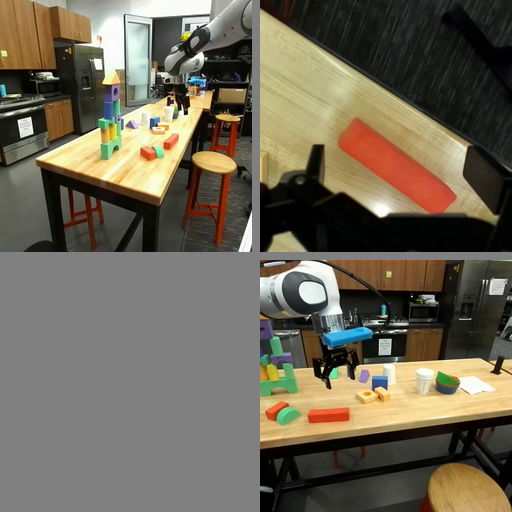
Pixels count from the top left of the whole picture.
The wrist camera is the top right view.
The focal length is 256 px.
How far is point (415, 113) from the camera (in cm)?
32.5
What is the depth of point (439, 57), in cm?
132.1
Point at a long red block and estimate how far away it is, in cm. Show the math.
Location: (397, 167)
Edge pixels: (344, 130), (448, 206)
Apparent size = sqrt((448 - 344)^2 + (206 - 130)^2) = 129 px
Actual size ≈ 15.4 cm
Distance = focal length * actual size / apparent size = 256 * 15.4 / 129 = 30.6 cm
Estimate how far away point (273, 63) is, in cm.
31.9
